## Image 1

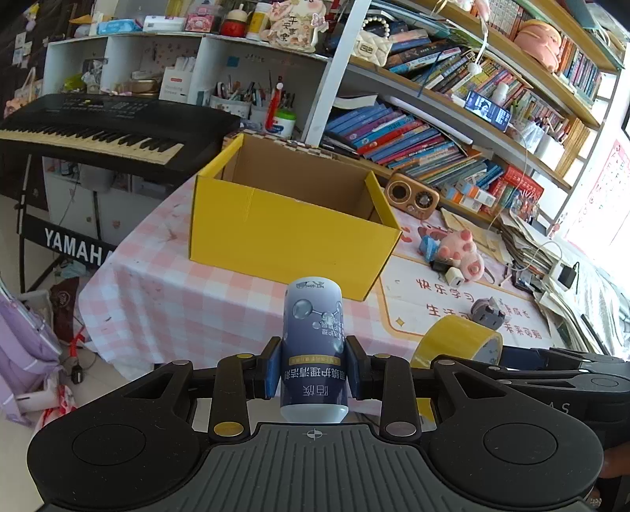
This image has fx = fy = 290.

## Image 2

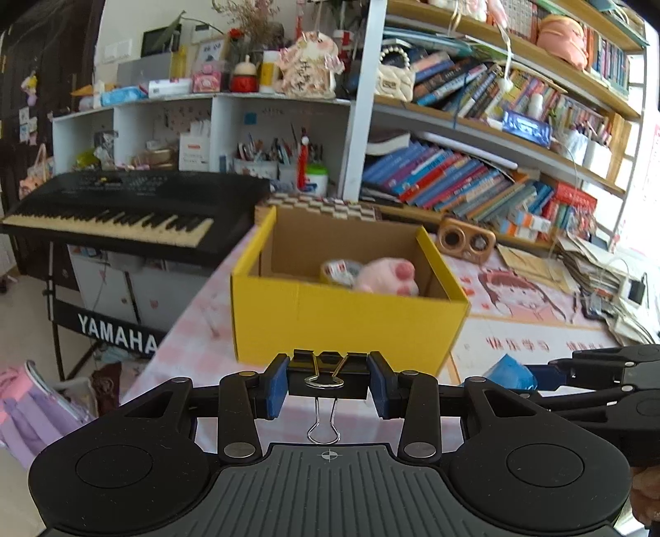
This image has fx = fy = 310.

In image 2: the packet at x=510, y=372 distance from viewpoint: 17.5 cm
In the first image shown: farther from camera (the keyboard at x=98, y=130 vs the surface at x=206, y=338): The keyboard at x=98, y=130
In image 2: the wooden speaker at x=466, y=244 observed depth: 64.9 cm
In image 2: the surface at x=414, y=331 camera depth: 30.2 cm
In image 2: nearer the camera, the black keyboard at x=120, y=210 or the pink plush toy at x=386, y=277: The pink plush toy
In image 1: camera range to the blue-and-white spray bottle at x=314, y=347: 12.7 cm
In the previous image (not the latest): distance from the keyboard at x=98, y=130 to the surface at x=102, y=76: 37.2 cm
